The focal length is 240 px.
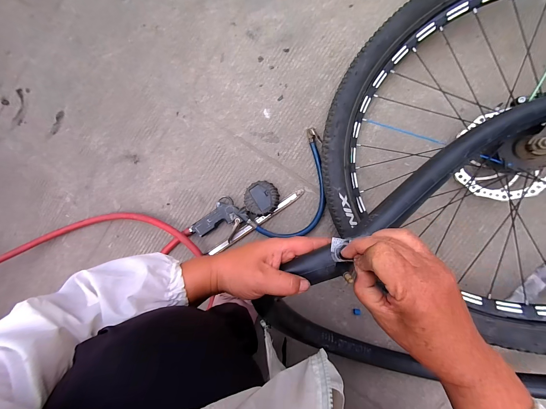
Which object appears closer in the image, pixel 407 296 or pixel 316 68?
pixel 407 296

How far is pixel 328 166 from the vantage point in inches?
17.48

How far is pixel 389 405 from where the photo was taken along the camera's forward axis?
0.48 m

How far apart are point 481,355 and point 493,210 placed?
0.38m

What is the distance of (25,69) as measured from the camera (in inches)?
22.42

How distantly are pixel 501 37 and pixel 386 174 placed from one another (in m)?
0.32

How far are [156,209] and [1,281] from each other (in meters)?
0.46

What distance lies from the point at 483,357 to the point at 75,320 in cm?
34.7

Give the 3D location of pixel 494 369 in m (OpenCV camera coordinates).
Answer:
(0.172, 0.129, 0.185)

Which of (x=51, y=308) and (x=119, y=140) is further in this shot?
(x=119, y=140)

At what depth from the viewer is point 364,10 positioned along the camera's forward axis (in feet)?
1.56

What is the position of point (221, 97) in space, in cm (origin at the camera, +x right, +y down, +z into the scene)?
(-11.1, -23.3, 51.5)

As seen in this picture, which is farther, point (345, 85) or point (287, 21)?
point (287, 21)

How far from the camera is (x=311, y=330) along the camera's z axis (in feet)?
1.20

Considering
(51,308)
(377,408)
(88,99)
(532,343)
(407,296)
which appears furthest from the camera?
(88,99)

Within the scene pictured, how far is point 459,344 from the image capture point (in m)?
0.18

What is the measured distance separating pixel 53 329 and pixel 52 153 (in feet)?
1.91

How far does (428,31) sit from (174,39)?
1.649 ft

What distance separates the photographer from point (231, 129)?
20.19 inches

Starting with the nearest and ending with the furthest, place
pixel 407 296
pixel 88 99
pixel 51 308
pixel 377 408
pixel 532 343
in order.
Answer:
pixel 407 296 < pixel 51 308 < pixel 532 343 < pixel 377 408 < pixel 88 99

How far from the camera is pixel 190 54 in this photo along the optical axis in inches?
20.89

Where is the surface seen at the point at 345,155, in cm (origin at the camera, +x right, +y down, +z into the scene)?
(13.5, -9.2, 44.3)

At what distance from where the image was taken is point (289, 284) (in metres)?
0.25
